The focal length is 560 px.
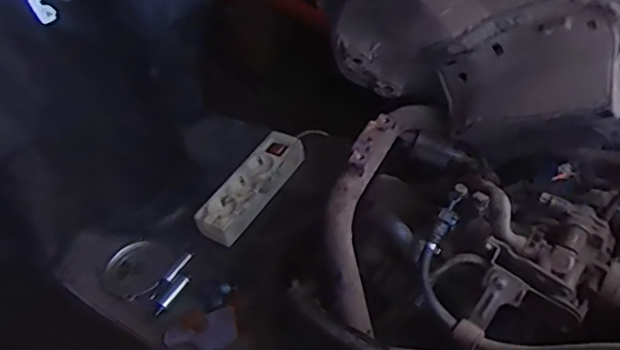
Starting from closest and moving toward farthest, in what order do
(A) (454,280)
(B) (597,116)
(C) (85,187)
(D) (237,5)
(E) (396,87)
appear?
(B) (597,116) < (A) (454,280) < (E) (396,87) < (C) (85,187) < (D) (237,5)

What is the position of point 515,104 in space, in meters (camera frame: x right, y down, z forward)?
(0.179, -0.061, 0.490)

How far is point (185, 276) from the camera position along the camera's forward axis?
70.1 cm

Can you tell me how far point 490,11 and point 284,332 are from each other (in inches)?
15.15

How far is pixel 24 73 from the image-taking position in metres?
0.59

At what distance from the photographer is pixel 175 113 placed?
31.53 inches

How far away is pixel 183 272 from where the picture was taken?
0.70 meters

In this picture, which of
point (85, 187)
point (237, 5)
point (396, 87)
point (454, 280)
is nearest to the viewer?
point (454, 280)

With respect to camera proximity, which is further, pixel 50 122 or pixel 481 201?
pixel 50 122

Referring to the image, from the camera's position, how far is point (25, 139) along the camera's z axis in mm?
624

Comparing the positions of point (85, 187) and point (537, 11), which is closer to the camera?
point (537, 11)

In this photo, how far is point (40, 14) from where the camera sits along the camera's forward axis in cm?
58.1

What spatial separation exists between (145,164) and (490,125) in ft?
1.53

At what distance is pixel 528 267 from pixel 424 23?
22.4cm

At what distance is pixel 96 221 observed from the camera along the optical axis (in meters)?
0.75

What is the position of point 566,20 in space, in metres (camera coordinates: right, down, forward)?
(0.205, -0.124, 0.450)

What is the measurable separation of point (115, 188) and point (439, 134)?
16.96 inches

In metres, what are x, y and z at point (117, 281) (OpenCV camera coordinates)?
(-0.248, 0.138, 0.725)

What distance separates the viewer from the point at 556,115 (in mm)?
463

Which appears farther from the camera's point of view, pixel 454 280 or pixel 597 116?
pixel 454 280

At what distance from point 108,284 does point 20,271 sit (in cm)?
12.3

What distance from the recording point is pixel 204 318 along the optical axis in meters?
0.65

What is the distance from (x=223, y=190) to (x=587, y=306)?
46.9cm
